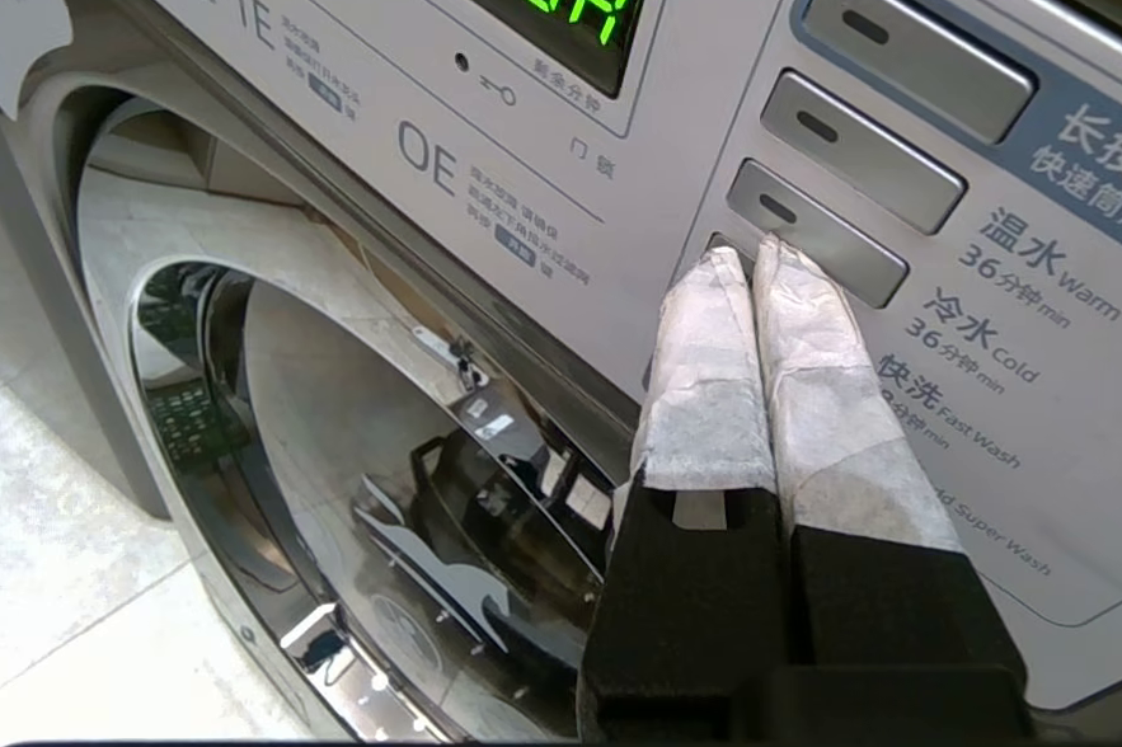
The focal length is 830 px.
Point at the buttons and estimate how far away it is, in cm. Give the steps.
Position in the image: (817, 230)
Opposite edges: (735, 177), (897, 291)
Apparent span = √((897 − 735)² + (291 − 177)²) = 198 px
Physical span ≈ 3.0 cm
Depth = focal length × physical span / apparent span = 830 × 3.0 / 198 = 12.6 cm
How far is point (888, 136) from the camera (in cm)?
11.0
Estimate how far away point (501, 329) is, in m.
0.18
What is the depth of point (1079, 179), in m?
0.10
